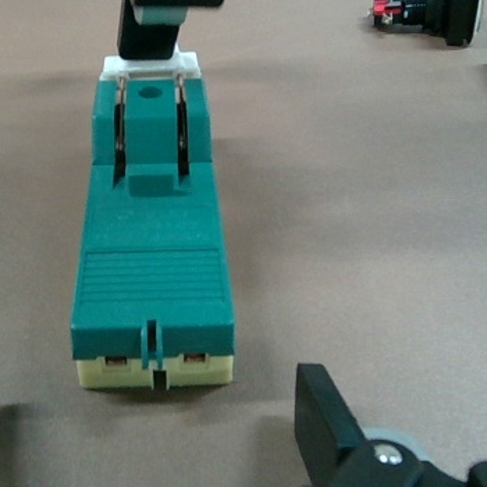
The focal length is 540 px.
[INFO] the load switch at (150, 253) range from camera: 0.154 m
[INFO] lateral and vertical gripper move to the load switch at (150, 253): Right 0.005 m, up 0.045 m
